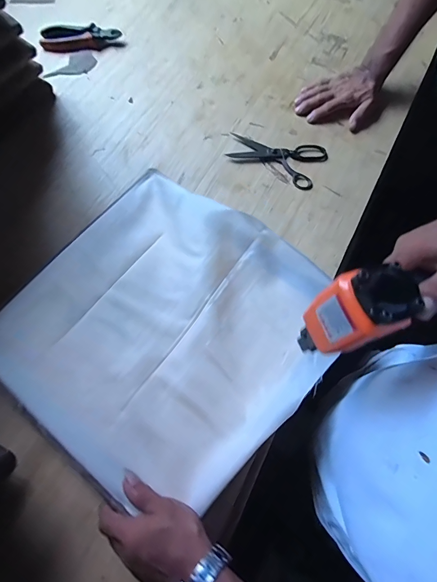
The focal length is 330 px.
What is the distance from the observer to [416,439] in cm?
30.2

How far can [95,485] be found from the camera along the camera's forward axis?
0.41 m

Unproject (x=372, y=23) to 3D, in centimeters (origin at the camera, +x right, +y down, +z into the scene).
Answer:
(34.2, -59.2, 73.3)

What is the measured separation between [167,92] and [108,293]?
1.515 ft

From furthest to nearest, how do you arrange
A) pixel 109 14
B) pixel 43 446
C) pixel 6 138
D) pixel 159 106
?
pixel 109 14 > pixel 159 106 > pixel 6 138 > pixel 43 446

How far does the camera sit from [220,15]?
0.73 metres

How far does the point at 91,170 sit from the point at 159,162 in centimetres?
13.4

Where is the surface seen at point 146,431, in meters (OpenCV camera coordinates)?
(-0.094, 0.183, 0.430)

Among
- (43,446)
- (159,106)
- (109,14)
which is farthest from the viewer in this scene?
(109,14)

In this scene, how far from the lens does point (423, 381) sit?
341mm

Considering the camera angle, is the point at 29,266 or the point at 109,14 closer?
the point at 29,266

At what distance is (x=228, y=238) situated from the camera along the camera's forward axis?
1.651 ft

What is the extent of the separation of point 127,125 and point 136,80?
122 millimetres

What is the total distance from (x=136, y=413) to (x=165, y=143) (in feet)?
1.63

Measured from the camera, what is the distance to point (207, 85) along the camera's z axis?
2.286 ft

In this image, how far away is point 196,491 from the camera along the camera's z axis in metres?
0.40

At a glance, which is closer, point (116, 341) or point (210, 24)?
point (116, 341)

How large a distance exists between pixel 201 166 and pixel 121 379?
41.0cm

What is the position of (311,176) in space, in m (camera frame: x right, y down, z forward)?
(0.176, -0.216, 0.625)

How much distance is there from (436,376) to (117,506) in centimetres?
38.8

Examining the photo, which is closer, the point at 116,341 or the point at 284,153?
the point at 116,341

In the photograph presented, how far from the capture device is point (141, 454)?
416 millimetres

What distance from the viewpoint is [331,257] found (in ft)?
1.85
